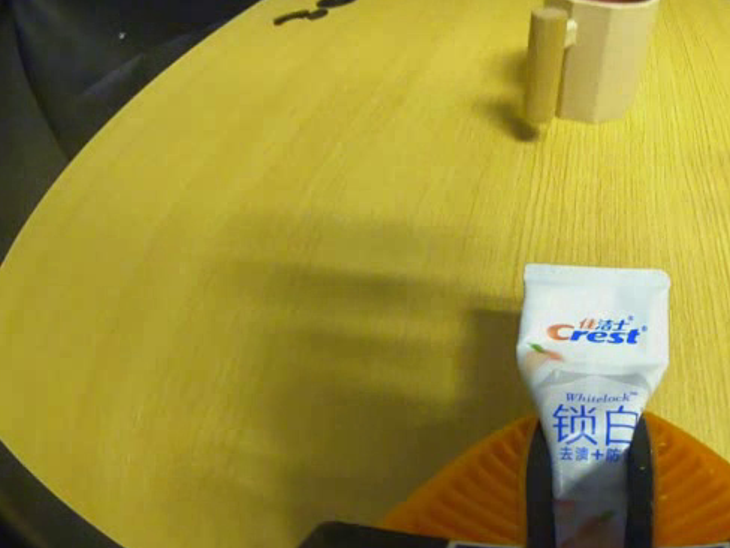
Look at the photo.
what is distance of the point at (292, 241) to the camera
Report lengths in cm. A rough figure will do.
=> 27
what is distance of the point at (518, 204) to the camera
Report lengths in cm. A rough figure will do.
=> 25
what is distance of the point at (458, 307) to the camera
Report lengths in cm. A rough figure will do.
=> 22
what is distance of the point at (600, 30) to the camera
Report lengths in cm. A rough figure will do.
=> 22
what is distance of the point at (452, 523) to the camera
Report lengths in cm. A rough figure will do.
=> 9
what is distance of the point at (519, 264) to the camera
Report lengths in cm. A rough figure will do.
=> 23
